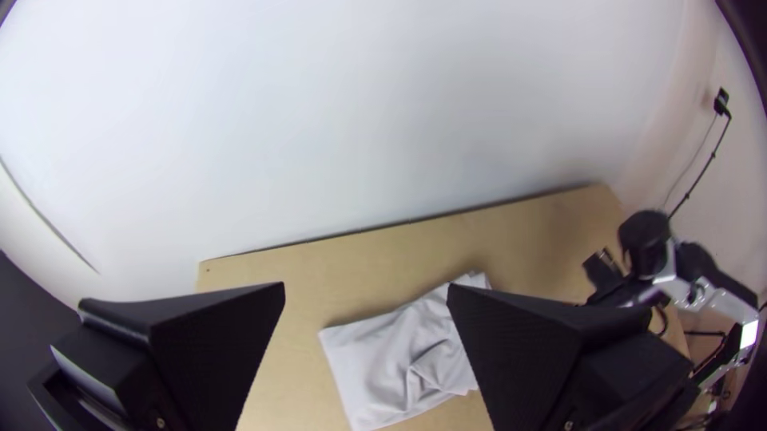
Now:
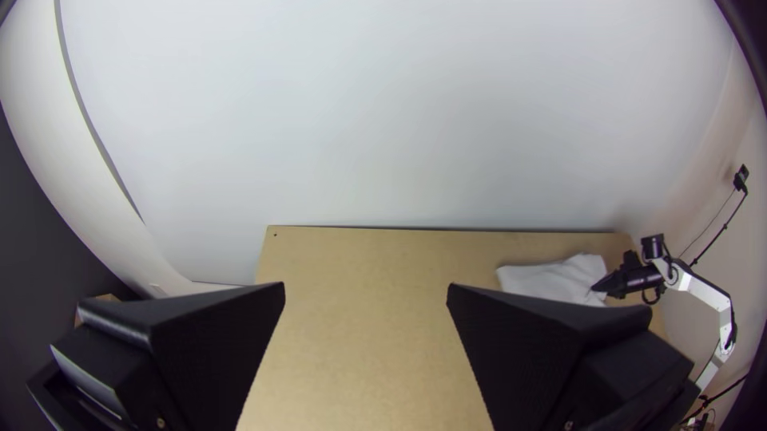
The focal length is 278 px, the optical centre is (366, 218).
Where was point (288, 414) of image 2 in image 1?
out of view
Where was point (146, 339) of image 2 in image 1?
on the gripper
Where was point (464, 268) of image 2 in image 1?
[403, 270]
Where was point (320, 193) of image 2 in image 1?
[231, 223]
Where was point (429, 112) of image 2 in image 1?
[301, 114]
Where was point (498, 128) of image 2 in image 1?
[396, 107]
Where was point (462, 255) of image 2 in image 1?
[400, 255]
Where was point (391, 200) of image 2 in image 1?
[304, 214]
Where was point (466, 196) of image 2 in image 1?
[389, 190]
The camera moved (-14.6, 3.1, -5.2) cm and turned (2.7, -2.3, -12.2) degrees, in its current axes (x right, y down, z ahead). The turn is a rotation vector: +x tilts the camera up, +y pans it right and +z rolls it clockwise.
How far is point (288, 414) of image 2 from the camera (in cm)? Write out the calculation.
Same point in image 1: out of view, so can't triangulate
Depth ≈ 36.0 cm
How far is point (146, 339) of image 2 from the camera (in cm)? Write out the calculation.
Same point in image 1: it moves with the camera, so can't triangulate
Depth ≈ 3.6 cm
